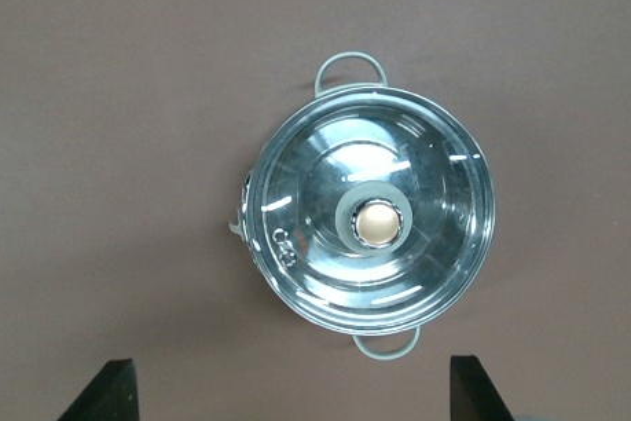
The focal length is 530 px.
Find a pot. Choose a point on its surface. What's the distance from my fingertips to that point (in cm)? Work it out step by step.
Where the fingertips would meet: at (294, 366), depth ~ 16.4 cm
Pot: at (369, 220), depth ~ 45.5 cm
Forward = object depth - fingertip depth = 45.5 - 16.4 = 29.1 cm
Right of the fingertips ~ 4.5 cm
Down from the fingertips ~ -1.9 cm
Straight-line distance = sqrt(forward**2 + right**2 + down**2) = sqrt(29.1**2 + 4.5**2 + (-1.9)**2) = 29.5 cm
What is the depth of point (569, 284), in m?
0.65
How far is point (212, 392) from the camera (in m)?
0.65
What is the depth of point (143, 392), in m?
0.64
